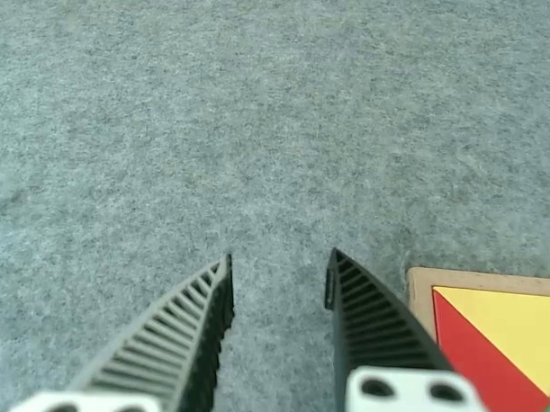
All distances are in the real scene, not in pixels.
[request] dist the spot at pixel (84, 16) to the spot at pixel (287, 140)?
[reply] Straight line: 7.2 inches.
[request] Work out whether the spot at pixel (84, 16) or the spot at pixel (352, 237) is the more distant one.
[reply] The spot at pixel (84, 16) is the more distant one.
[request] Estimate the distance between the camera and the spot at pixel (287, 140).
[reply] Depth: 9.5 inches.
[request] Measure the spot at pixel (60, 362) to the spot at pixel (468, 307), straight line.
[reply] I'd say 7.5 inches.
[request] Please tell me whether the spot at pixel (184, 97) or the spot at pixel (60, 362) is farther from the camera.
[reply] It would be the spot at pixel (184, 97).
